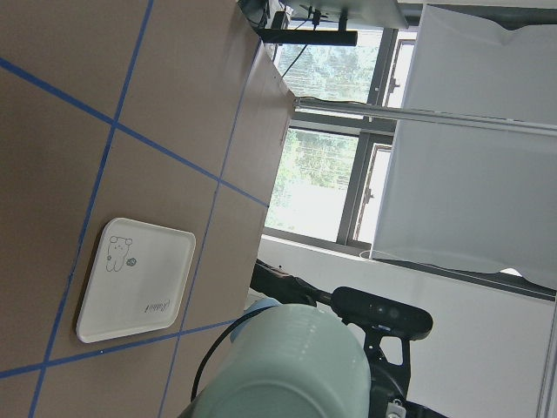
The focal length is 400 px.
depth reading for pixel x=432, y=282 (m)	2.28
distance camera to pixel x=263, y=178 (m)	1.32
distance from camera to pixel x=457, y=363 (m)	2.19
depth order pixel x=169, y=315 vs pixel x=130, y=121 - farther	pixel x=169, y=315
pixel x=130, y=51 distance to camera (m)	0.67
